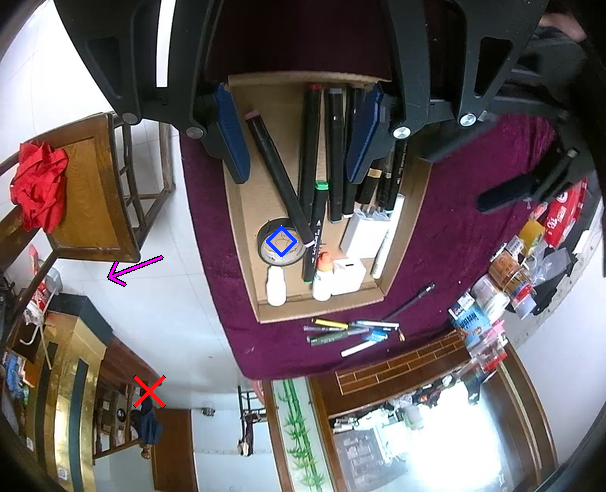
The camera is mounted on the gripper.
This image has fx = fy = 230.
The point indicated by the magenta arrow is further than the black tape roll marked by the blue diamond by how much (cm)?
Depth difference is 87.0 centimeters.
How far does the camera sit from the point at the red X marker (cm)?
Approximately 197.9 centimeters.
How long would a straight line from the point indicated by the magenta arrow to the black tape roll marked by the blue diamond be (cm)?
About 155.9 centimeters apart.
